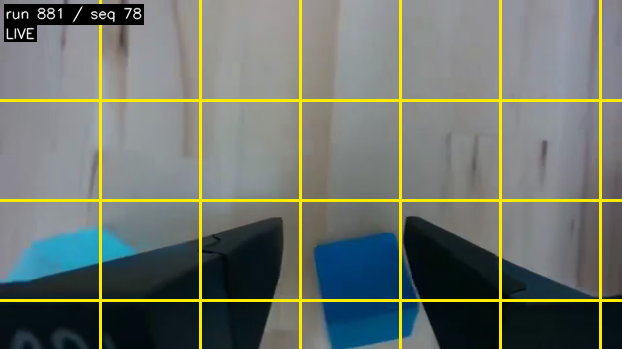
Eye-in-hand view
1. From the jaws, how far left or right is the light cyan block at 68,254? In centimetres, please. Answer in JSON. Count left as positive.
{"left_cm": 8.1}
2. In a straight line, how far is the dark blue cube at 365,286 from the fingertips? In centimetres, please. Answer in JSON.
{"result_cm": 1.9}
